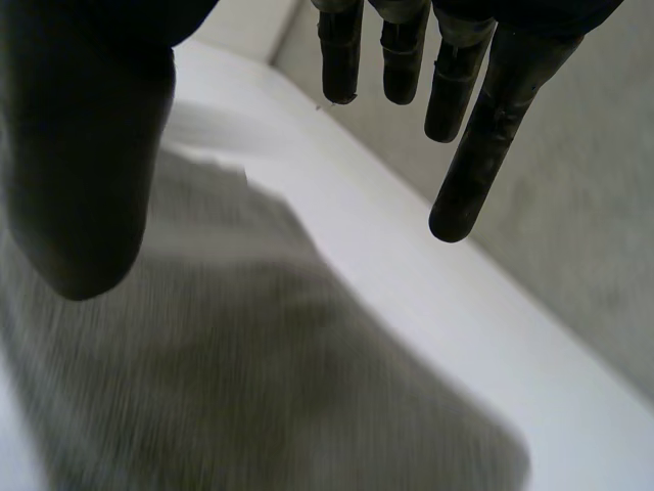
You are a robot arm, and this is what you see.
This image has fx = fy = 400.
**Need depth of the surface at (502, 313) from the camera. Roughly is fine.**
0.51 metres

**Need depth of the surface at (339, 296) from the camera. Roughly is fine.**
0.38 metres

**Need depth of the surface at (626, 315) from the camera. Roughly is fine.**
0.53 metres

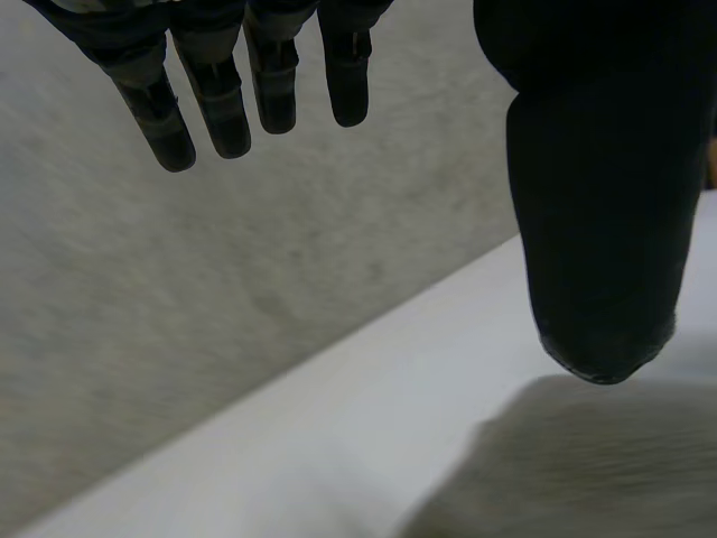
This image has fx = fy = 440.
**Need depth of the surface at (174, 356) from the camera. Roughly is fine.**
0.58 metres

**Need depth of the surface at (286, 335) from the camera. Roughly is fine.**
0.65 metres

**Need depth of the surface at (482, 235) from the camera. Roughly is fine.**
0.82 metres

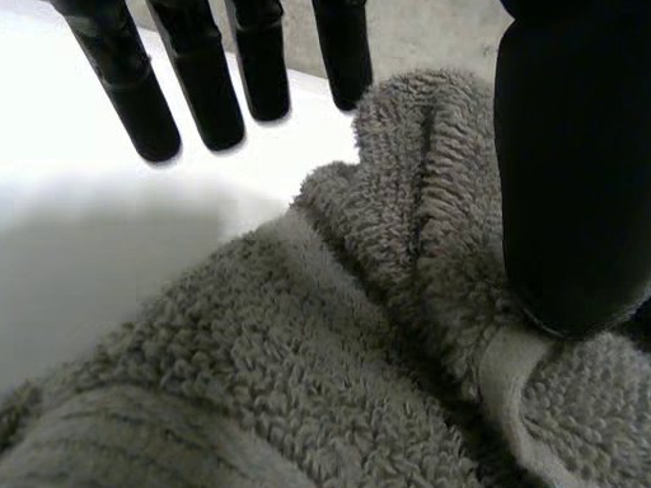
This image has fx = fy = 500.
**Need depth of the surface at (23, 12) from the camera. Roughly is fine.**
0.50 metres

**Need depth of the surface at (434, 24) from the camera. Roughly is fine.**
0.69 metres

**Need depth of the surface at (375, 34) from the camera. Roughly is fine.**
0.68 metres

